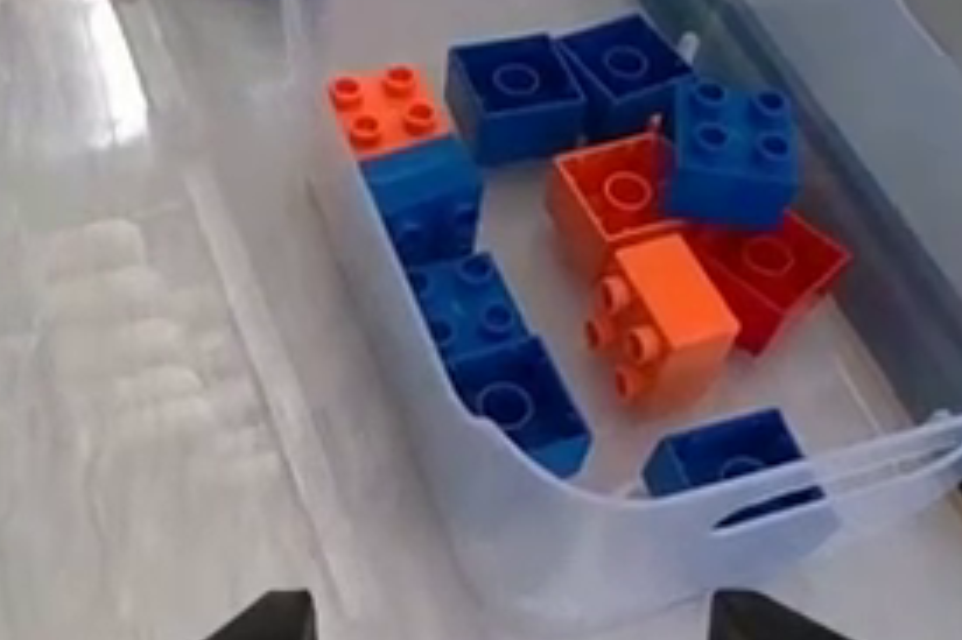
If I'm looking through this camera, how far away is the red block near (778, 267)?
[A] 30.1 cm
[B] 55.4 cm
[A] 30.1 cm

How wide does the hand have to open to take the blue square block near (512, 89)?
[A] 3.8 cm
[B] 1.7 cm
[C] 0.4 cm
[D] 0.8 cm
[A] 3.8 cm

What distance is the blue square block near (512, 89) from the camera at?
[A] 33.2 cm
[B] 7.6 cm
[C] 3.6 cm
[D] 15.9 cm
[A] 33.2 cm

